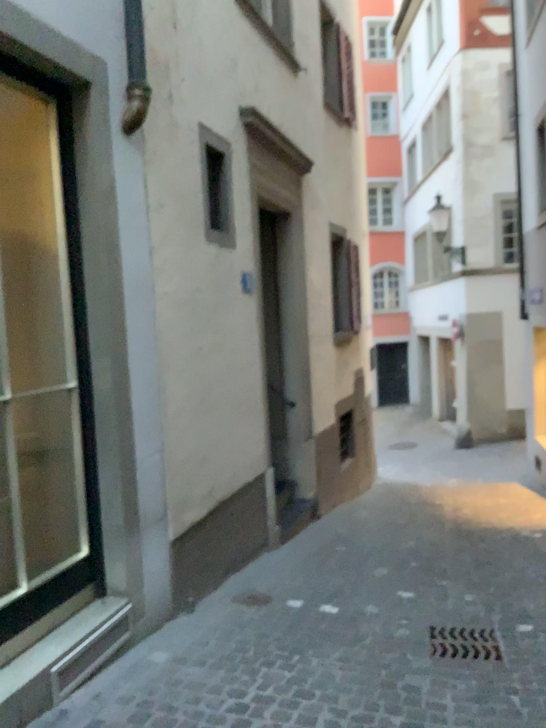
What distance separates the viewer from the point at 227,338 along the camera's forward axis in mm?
4359

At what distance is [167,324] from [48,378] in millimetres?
804

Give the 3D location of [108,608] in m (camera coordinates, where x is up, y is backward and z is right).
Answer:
(-1.25, -3.03, -0.81)

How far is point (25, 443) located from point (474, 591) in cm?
305

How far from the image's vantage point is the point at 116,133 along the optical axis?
3.11 metres

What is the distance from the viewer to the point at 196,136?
13.0ft

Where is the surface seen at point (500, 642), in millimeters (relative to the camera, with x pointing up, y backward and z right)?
(-1547, -3312, 1234)

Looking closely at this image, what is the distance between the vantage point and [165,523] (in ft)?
11.2

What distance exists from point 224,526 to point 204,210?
2.15m

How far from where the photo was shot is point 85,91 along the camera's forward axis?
2.98 meters

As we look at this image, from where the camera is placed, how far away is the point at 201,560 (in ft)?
12.8

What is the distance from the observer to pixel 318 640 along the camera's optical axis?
328 cm

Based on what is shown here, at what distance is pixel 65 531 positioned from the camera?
3305mm

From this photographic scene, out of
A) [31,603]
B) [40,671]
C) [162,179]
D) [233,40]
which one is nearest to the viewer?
[40,671]

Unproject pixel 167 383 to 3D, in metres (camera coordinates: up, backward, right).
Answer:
(-0.16, -3.51, -0.59)

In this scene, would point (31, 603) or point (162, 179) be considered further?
point (162, 179)

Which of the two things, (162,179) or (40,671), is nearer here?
(40,671)

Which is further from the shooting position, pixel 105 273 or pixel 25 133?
pixel 25 133

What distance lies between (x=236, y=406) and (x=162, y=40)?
7.93 ft

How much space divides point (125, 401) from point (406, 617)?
2.09 m

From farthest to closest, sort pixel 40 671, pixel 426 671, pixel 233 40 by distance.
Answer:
pixel 233 40
pixel 426 671
pixel 40 671

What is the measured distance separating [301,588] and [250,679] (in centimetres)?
124

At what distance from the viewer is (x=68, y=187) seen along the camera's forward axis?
298 centimetres
